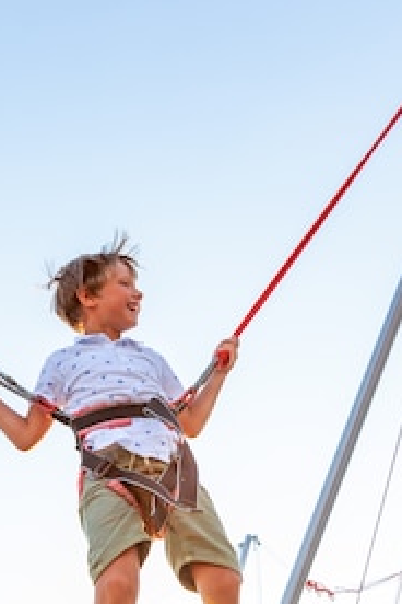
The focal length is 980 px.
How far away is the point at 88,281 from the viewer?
10.00ft

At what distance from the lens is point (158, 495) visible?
7.73 ft

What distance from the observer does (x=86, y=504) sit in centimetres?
248

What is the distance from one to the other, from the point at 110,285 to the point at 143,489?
836mm

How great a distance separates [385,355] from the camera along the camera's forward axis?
2670 mm

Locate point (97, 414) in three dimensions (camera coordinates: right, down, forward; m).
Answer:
(-0.27, 0.29, 2.55)

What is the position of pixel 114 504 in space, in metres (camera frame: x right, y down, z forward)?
(-0.22, 0.51, 2.42)

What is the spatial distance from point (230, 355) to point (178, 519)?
0.61 metres

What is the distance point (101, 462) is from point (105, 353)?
0.45 metres

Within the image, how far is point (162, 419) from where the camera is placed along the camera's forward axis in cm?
257

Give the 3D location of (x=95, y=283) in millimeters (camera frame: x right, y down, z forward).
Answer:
(-326, -54, 3037)

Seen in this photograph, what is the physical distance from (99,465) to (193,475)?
0.81 feet

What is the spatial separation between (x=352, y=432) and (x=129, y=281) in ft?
2.95

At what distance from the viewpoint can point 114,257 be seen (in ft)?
10.1

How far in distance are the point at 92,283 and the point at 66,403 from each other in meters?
0.49

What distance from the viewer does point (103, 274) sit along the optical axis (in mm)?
3045

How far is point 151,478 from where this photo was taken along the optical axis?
2.39 metres

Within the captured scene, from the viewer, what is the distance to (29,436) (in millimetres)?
2598
